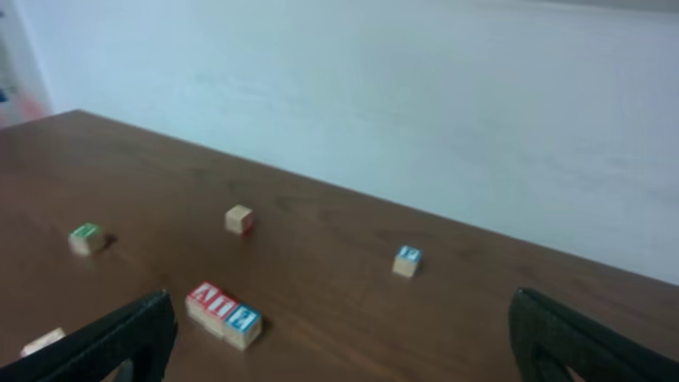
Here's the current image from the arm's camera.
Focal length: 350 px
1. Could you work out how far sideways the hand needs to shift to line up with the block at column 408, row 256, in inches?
4.0 in to the right
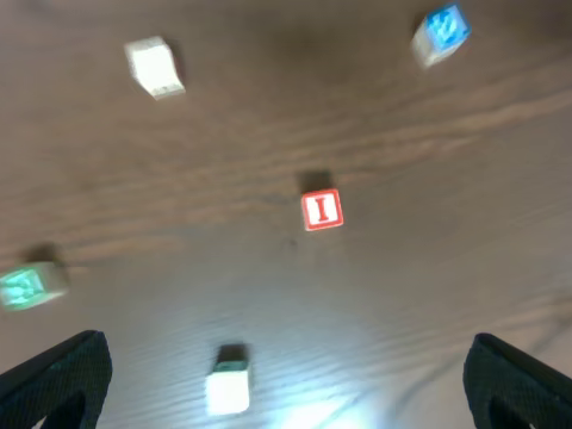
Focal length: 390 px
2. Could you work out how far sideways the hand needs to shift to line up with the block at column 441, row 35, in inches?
5.2 in to the right
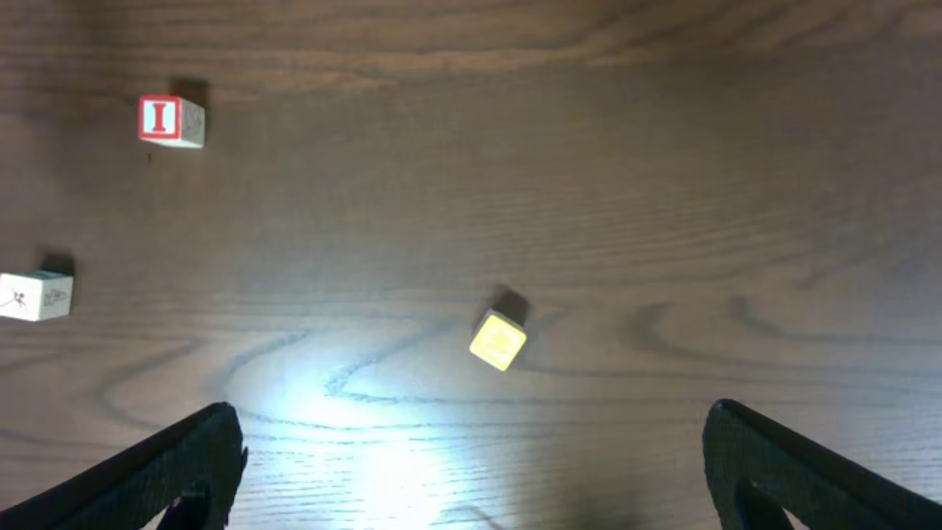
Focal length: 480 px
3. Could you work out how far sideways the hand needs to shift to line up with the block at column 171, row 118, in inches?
8.1 in to the left
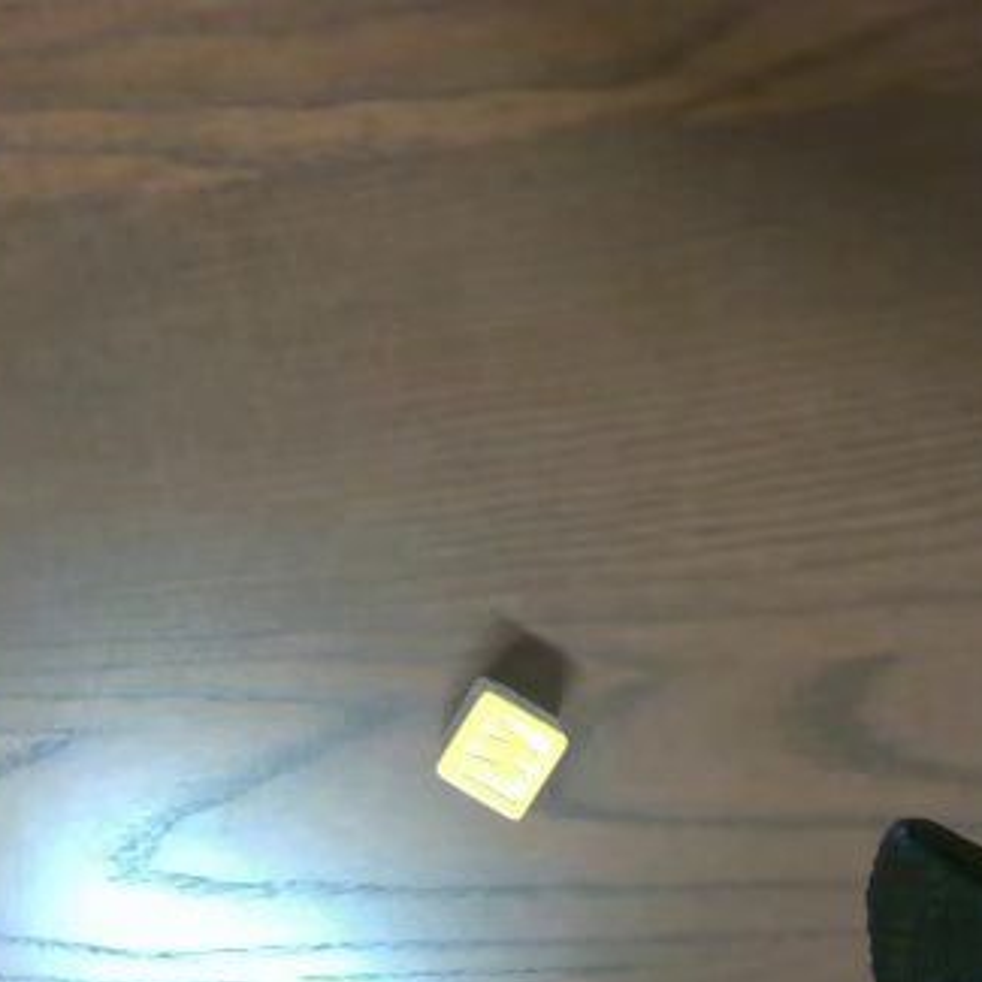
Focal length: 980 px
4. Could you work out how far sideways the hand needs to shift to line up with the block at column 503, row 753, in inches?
1.4 in to the right
